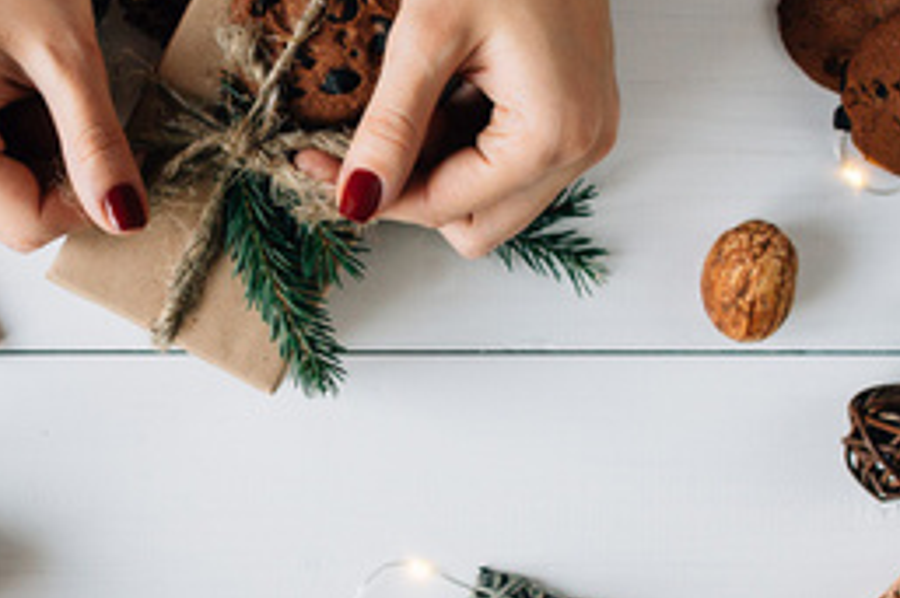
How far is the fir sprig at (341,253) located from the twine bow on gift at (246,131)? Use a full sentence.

The Euclidean distance from the fir sprig at (341,253) to the twine bow on gift at (246,131) measures 6.0 cm.

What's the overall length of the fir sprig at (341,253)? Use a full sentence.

Judging from the image, the fir sprig at (341,253) is about 11.9 cm long.

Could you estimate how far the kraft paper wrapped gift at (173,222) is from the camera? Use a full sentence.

The kraft paper wrapped gift at (173,222) sits 54.2 cm from the camera.

